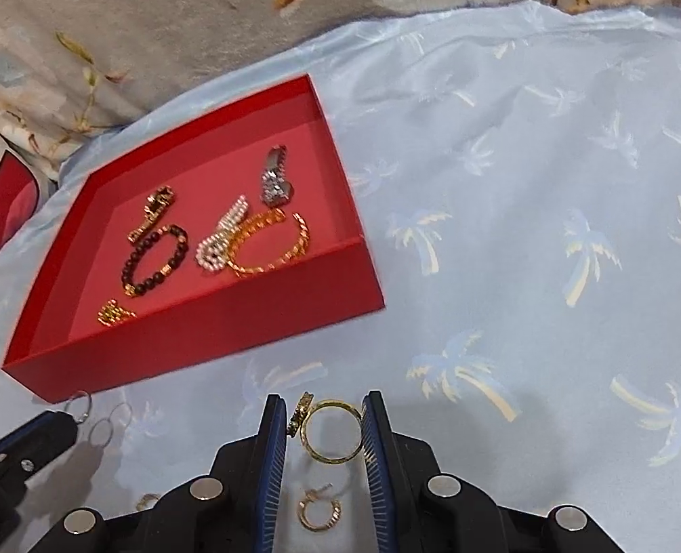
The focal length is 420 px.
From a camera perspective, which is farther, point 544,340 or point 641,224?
point 641,224

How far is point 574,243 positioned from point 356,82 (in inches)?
10.12

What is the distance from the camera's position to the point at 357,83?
365 millimetres

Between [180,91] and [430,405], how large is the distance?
51.4 centimetres

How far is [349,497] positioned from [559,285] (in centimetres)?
14.0

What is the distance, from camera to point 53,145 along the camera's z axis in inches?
21.36

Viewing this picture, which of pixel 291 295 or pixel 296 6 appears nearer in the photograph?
pixel 291 295

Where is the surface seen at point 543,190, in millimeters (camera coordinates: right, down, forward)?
(123, -54, 231)

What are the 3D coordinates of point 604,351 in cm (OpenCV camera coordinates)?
(11.9, 3.2, 16.0)

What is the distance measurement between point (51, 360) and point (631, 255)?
0.33 m

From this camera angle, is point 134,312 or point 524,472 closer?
point 524,472

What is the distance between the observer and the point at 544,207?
0.22 meters

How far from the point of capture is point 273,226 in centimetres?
28.6

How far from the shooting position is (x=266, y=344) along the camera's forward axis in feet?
0.71

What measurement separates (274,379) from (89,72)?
1.696 ft

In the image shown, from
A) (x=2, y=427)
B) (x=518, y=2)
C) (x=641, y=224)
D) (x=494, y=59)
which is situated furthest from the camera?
(x=518, y=2)

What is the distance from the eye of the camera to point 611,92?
0.841 feet

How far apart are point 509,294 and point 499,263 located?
2.1 cm

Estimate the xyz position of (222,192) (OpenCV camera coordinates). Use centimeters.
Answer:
(-9.8, -7.1, 33.6)

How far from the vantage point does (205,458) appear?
0.18m

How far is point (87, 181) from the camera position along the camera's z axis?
0.36 metres

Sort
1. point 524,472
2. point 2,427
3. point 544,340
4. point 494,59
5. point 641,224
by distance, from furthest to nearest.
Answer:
point 494,59
point 2,427
point 641,224
point 544,340
point 524,472

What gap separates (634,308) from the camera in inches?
6.59
